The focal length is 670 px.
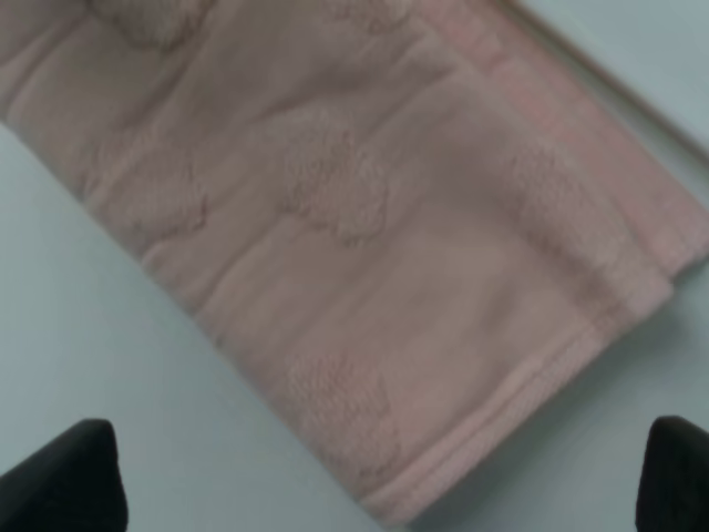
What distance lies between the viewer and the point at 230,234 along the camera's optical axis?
0.193 meters

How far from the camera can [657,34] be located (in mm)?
185

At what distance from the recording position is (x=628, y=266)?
180 mm

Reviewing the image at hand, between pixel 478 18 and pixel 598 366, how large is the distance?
10.4 centimetres

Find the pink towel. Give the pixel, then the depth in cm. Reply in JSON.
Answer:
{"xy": [366, 222], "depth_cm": 18.9}

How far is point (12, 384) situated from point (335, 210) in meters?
0.117

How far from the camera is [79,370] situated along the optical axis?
0.211m

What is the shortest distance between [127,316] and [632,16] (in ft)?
0.554

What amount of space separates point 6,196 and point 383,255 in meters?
0.118

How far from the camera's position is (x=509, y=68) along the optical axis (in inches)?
7.38

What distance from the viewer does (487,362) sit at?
0.184 m

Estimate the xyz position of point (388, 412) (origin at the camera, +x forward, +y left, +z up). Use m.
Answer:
(0.186, -0.008, -0.040)

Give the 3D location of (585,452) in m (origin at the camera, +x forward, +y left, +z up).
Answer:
(0.198, -0.066, -0.054)

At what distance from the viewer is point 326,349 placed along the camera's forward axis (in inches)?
7.43

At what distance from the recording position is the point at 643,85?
0.186 metres
